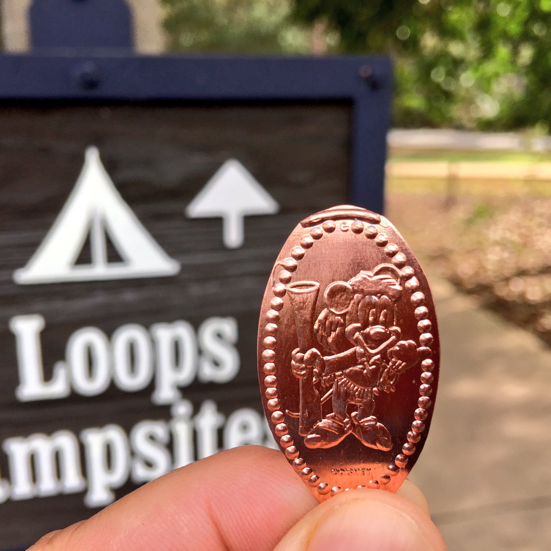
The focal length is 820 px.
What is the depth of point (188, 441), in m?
0.134
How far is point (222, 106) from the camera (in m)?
0.126
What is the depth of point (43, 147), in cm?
12.2
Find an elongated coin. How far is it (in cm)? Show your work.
Location: (348, 353)
Opposite edges: (344, 205), (352, 487)
Span in the image = √((352 − 344)² + (487 − 205)²) = 282 px
Actual span ≈ 3.4 cm
Depth = focal length × actual span ÷ span in the image = 820 × 3.4 ÷ 282 = 9.9 cm
